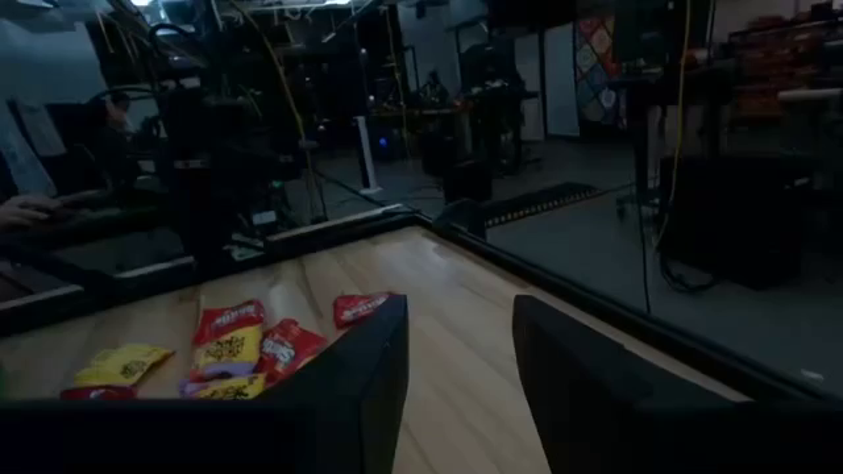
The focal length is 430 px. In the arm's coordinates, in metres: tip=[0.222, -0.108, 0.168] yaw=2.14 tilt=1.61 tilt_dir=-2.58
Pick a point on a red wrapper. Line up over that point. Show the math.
Red wrapper: pixel (291, 344)
Where the gripper would land: below the image
Offset right in the image ≈ -0.176 m
Offset up in the image ≈ 0.282 m
Image right, in the arm's axes = (cos(yaw), sin(yaw)) = (cos(2.14), sin(2.14)) = (-0.539, 0.842)
Image up, in the arm's axes = (-sin(yaw), cos(yaw)) = (-0.842, -0.539)
Move = offset right × image right + offset up × image up = -0.176 × (-0.539, 0.842) + 0.282 × (-0.842, -0.539) = (-0.143, -0.300) m
Goal = tip + move = (0.222, -0.108) + (-0.143, -0.300) = (0.079, -0.408) m
Distance to move = √((-0.143)² + (-0.300)²) = 0.332 m
Lined up before the move (within 0.02 m)? 0.332 ≥ 0.02, so no
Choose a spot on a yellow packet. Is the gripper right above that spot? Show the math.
Yellow packet: pixel (244, 387)
Where the gripper would land: below the image
Offset right in the image ≈ -0.205 m
Offset up in the image ≈ 0.227 m
Image right, in the arm's axes = (cos(yaw), sin(yaw)) = (cos(2.14), sin(2.14)) = (-0.539, 0.842)
Image up, in the arm's axes = (-sin(yaw), cos(yaw)) = (-0.842, -0.539)
Move = offset right × image right + offset up × image up = -0.205 × (-0.539, 0.842) + 0.227 × (-0.842, -0.539) = (-0.081, -0.295) m
Goal = tip + move = (0.222, -0.108) + (-0.081, -0.295) = (0.141, -0.403) m
Distance to move = √((-0.081)² + (-0.295)²) = 0.306 m
Lined up (within 0.02 m)? 0.306 ≥ 0.02, so no
